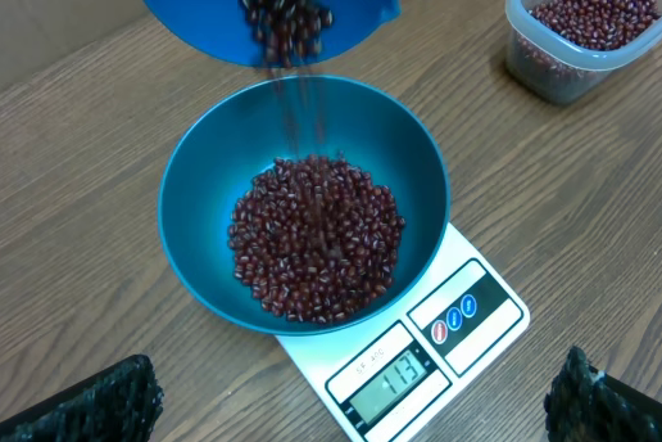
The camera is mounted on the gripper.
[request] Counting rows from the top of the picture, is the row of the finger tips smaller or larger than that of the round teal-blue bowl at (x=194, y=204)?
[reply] The row number is larger for the finger tips.
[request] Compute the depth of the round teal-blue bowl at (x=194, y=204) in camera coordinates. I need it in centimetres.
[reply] I'd say 26.4 cm.
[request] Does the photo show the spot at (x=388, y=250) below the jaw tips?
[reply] No.
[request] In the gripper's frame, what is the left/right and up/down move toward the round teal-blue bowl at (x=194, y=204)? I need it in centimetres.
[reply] In the tool frame, pointing the fingers straight at the round teal-blue bowl at (x=194, y=204) calls for a shift of 10.6 cm to the left and 2.9 cm down.
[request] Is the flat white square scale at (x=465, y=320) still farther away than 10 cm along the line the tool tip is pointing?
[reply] Yes
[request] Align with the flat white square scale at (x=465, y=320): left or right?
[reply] Right, I think.
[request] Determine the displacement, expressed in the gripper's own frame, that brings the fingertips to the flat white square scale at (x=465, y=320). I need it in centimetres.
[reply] Move the gripper 7.3 cm to the right, 11.2 cm down and 16.5 cm forward.
